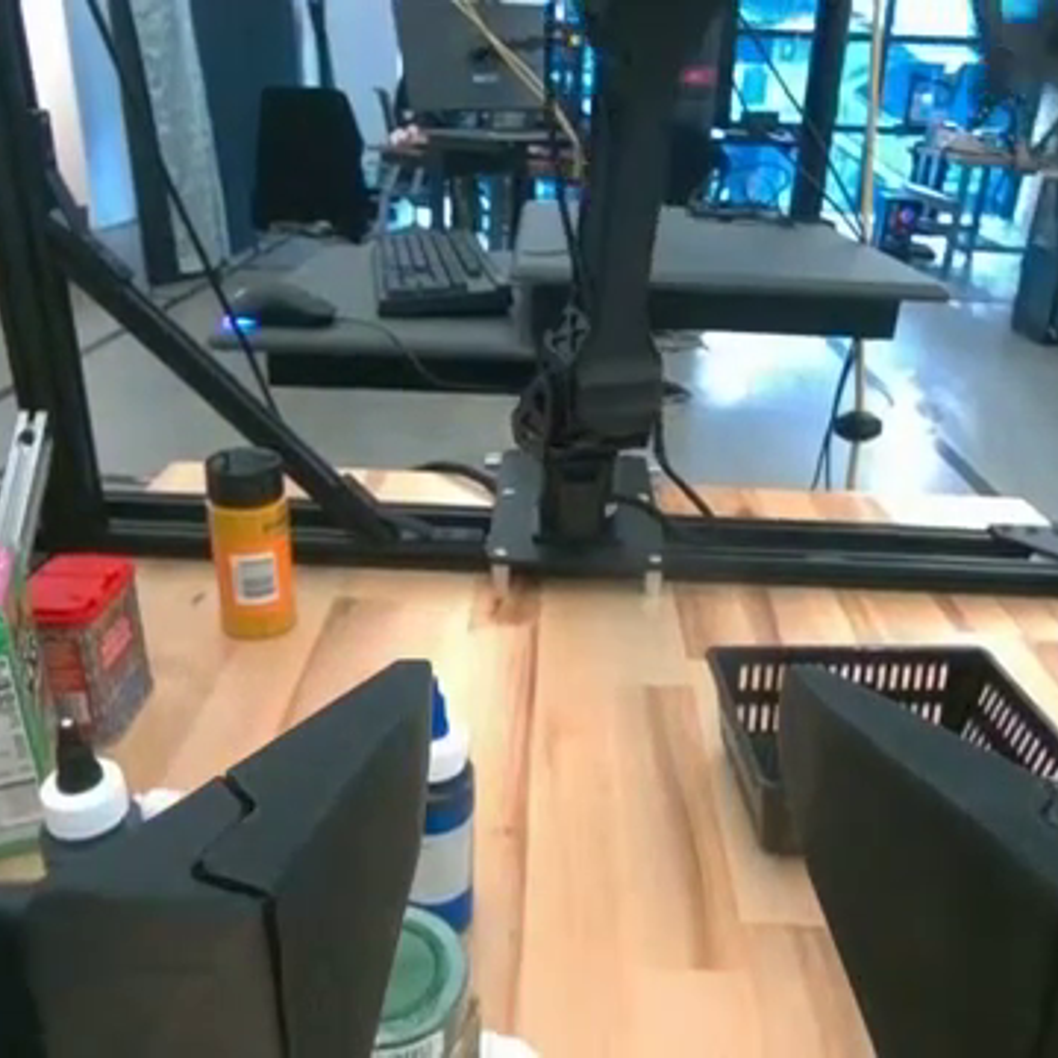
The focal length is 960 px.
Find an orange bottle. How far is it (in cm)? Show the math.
Location: (254, 556)
Edges: (244, 448), (257, 635)
Apparent span = sqrt((257 - 244)**2 + (635 - 448)**2) = 187 px
True span ~ 11.6 cm
Distance from the camera = focal length * true span / apparent span = 960 * 11.6 / 187 = 59.6 cm
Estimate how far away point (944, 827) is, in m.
0.07
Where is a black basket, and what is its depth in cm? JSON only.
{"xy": [944, 680], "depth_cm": 51.5}
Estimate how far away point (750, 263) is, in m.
1.07
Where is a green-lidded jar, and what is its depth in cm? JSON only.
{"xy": [430, 985], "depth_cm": 24.8}
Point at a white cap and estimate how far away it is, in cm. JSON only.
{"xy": [83, 812], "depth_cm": 32.5}
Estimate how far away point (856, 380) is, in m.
1.31
